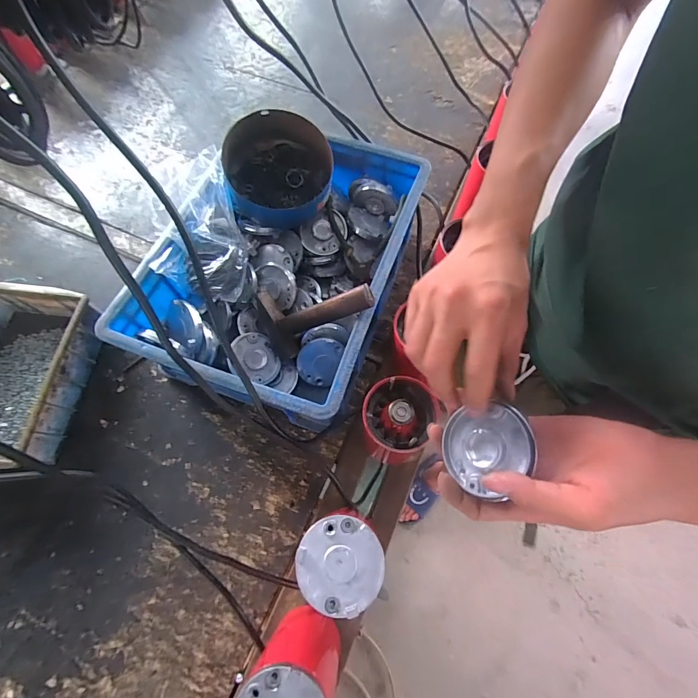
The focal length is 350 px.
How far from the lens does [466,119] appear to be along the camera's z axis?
2.459ft

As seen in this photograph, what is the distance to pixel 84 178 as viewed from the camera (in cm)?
68.3

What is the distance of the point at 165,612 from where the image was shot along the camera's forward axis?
43.5cm

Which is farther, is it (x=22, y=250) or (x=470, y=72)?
(x=470, y=72)

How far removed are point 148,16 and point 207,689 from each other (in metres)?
1.41

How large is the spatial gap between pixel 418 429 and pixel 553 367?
0.586 ft

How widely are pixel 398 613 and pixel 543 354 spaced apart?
1.06 metres

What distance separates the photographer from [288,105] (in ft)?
2.62

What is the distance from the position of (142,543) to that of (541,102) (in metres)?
0.65

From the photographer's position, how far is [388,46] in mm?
858

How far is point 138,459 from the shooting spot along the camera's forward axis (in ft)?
1.64

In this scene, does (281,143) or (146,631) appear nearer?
(146,631)

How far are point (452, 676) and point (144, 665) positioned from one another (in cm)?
103.6

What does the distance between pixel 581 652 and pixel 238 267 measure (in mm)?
1465

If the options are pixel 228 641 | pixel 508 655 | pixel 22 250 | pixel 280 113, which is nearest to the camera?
pixel 228 641

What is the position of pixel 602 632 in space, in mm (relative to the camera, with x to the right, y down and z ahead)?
(775, 869, 1084)

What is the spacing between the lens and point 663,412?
299 millimetres

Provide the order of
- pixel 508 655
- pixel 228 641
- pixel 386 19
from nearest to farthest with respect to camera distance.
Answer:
1. pixel 228 641
2. pixel 386 19
3. pixel 508 655

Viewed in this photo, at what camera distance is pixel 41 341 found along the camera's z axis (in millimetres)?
555

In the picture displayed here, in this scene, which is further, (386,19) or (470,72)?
(386,19)

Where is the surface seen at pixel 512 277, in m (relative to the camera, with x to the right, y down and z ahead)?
(0.119, -0.052, 0.257)

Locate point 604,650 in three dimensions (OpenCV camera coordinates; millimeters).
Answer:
(773, 913, 1071)

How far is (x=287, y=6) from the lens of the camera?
91.6 cm
